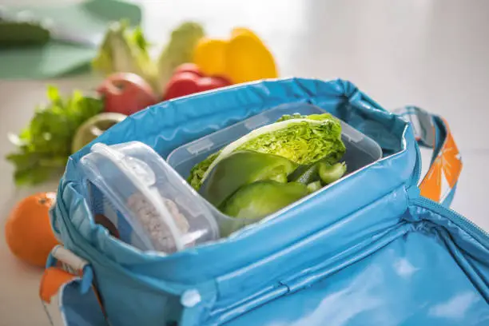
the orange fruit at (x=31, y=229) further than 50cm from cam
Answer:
Yes
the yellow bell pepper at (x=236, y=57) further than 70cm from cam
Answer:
Yes
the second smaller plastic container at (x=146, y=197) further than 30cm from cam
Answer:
Yes
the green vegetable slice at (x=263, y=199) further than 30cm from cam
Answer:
Yes
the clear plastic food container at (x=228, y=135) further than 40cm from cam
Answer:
Yes
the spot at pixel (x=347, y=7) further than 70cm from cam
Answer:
Yes
